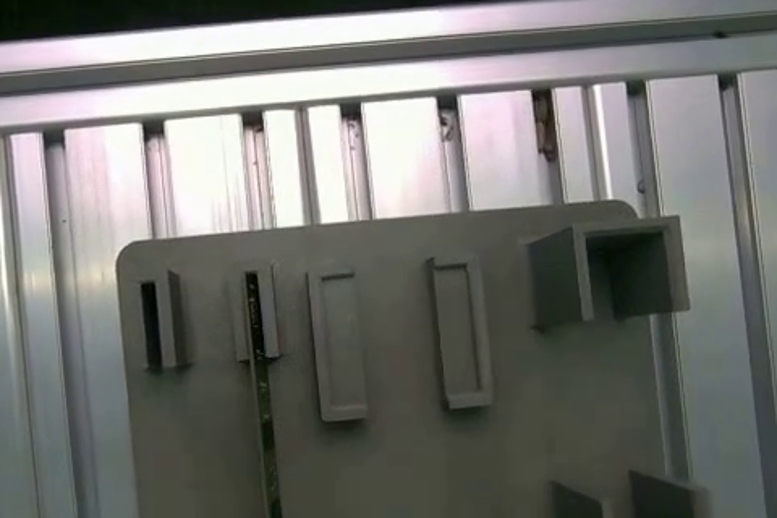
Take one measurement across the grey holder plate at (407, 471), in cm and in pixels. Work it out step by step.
Actual size ≈ 20.5 cm
Edge pixels: (140, 486), (659, 438)
Apparent size = √((659 - 140)² + (486 - 438)²) = 521 px
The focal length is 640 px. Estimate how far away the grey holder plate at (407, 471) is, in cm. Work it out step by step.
Distance = focal length · actual size / apparent size = 640 · 20.5 / 521 = 25.2 cm
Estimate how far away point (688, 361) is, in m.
0.261
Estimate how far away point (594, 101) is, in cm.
26.3
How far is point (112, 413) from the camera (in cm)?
25.2
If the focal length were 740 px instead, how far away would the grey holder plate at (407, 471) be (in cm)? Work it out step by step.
Distance = focal length · actual size / apparent size = 740 · 20.5 / 521 = 29.1 cm
